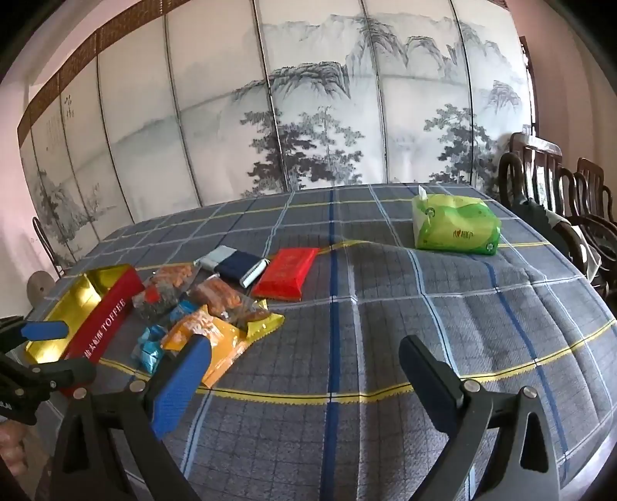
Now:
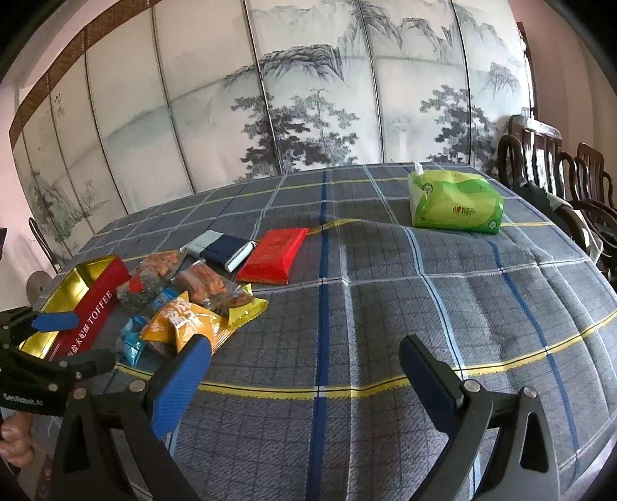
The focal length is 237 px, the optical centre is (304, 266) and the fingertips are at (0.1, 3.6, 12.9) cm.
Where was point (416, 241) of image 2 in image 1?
[418, 262]
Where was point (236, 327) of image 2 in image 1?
[254, 339]
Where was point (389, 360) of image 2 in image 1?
[394, 370]
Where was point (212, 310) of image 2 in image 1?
[230, 323]
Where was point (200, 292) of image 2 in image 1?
[218, 305]
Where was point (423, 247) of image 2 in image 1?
[424, 269]
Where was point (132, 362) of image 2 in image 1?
[150, 369]
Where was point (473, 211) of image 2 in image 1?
[472, 235]
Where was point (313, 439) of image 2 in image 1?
[326, 440]
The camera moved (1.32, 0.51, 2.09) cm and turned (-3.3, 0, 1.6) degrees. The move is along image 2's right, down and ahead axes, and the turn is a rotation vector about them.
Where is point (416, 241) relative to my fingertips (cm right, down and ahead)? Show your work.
In image 1: (418, 262)
Lens distortion: small
Without the rotation = (418, 262) rotated by (3.3, 0, -1.6) degrees = (418, 245)
Parallax in y = 245 - 241 = 4 px, too small to triangulate
Depth by eye ≈ 23.9 cm
Right of the camera ≈ 12.3 cm
Down from the camera ≈ -2.8 cm
From the fingertips = (right, down, depth) - fingertips = (12.3, -2.8, 23.9) - (0.1, 3.6, 12.9) = (12.2, -6.4, 11.0) cm
Between the fingers? no
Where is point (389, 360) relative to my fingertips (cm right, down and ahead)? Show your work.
In image 1: (394, 370)
Lens distortion: too large to triangulate
Depth by eye ≈ 14.9 cm
Right of the camera ≈ 6.0 cm
Down from the camera ≈ 6.6 cm
From the fingertips = (right, down, depth) - fingertips = (6.0, 6.6, 14.9) - (0.1, 3.6, 12.9) = (5.9, 3.0, 2.0) cm
Between the fingers? no
